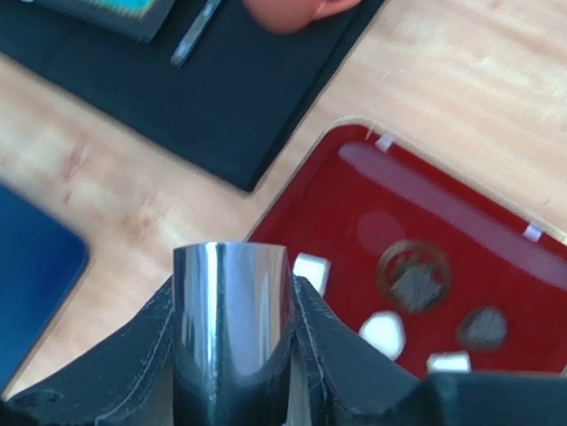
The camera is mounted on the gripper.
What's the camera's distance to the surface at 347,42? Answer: About 0.508 m.
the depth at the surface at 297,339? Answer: About 0.101 m.
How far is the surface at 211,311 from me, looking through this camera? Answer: About 0.109 m.
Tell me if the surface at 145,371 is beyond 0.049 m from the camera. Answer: Yes.
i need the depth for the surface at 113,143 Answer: About 0.504 m.
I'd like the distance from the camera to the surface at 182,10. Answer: About 0.525 m.
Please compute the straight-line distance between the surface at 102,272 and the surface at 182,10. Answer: About 0.249 m.
